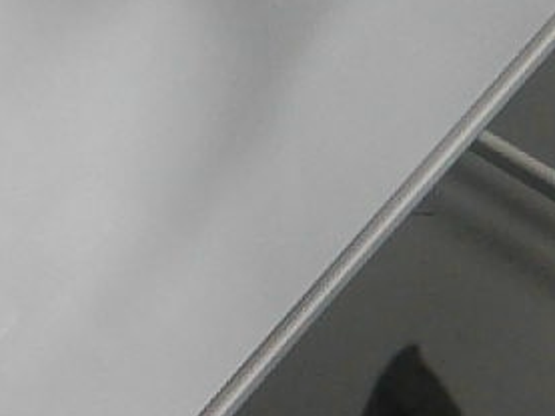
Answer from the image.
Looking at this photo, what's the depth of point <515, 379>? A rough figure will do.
49 inches
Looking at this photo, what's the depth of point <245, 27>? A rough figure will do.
17 inches
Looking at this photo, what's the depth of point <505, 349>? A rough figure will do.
49 inches
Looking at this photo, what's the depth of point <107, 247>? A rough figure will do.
16 inches
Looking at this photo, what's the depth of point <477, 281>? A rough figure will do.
51 inches
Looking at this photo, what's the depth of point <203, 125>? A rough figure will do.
17 inches
